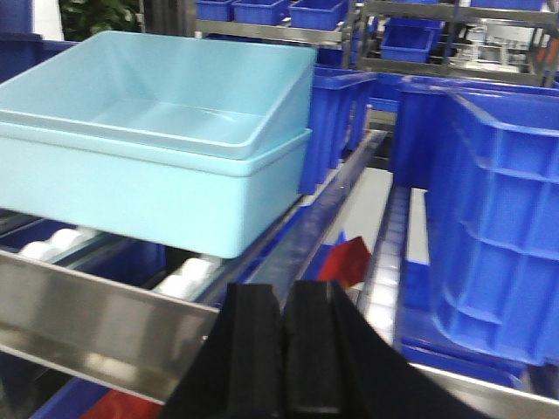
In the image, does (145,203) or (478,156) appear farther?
(145,203)

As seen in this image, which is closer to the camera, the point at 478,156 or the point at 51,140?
the point at 478,156

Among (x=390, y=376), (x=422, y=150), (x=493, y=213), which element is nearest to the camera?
(x=390, y=376)

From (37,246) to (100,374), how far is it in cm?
15.5

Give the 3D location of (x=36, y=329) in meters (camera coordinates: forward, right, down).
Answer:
(0.367, -0.204, 0.113)

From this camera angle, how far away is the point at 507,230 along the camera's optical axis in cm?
29.3

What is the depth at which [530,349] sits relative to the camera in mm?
308

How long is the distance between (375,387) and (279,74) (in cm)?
54.2

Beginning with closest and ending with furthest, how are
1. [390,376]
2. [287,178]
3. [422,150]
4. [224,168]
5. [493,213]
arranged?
[390,376], [493,213], [224,168], [287,178], [422,150]

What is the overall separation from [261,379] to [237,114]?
557 millimetres

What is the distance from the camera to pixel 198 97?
24.15 inches

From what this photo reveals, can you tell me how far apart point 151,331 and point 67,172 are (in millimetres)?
200

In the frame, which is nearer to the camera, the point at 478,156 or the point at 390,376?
the point at 390,376

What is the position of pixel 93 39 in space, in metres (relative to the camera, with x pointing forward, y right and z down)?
(0.590, -0.250, -0.211)

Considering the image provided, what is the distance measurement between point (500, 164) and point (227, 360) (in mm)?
260

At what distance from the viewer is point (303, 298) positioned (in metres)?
0.108

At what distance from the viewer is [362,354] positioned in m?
0.084

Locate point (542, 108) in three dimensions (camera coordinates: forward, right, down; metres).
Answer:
(0.583, 0.352, -0.116)

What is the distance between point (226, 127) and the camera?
1.899 ft

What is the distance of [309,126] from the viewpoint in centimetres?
58.9

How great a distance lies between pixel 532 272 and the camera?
29.3 centimetres

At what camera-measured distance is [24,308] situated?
14.47 inches

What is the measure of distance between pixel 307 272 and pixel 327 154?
0.260 m
